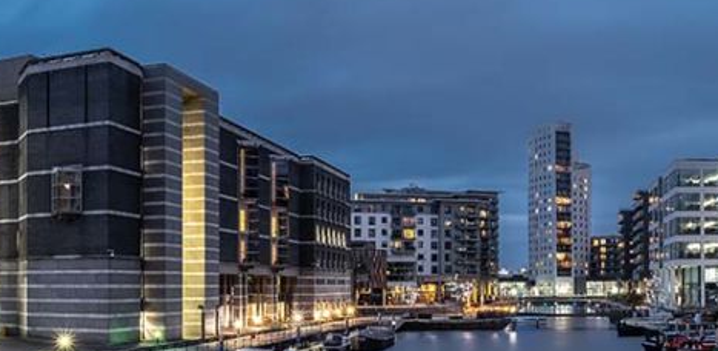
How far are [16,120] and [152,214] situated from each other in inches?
506

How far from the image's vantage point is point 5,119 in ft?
228

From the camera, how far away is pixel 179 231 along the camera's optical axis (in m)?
66.8

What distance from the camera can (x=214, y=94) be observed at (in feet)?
244

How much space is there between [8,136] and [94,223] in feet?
40.1

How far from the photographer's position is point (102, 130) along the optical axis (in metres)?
62.3

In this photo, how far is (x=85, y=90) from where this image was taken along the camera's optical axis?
62739 millimetres

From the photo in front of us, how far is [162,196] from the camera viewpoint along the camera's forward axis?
65.3m

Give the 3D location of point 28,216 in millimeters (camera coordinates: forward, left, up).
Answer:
(64416, 22157, -2782)

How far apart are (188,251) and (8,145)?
14.9 metres

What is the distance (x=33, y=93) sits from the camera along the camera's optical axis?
213 feet

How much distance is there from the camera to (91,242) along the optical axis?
205ft

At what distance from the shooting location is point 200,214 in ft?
238

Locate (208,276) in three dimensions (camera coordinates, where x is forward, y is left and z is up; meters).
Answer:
(72.60, 11.56, -7.84)

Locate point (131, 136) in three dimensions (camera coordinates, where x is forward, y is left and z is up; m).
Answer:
(64.94, 15.49, 2.67)
